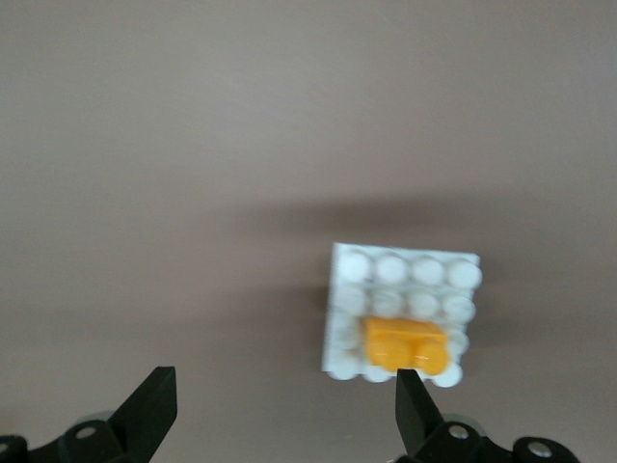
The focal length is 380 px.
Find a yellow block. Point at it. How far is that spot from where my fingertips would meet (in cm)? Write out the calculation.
Where the fingertips would meet: at (288, 377), depth ≈ 16.4 cm
Yellow block: at (399, 342), depth ≈ 30.3 cm
Forward = object depth - fingertip depth = 30.3 - 16.4 = 13.9 cm
Right of the fingertips ≈ 8.2 cm
Down from the fingertips ≈ 2.5 cm
Distance = √(forward² + right² + down²) = √(13.9² + 8.2² + 2.5²) = 16.3 cm
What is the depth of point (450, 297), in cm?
33.2
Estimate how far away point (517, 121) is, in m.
0.313
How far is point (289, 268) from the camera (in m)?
0.344
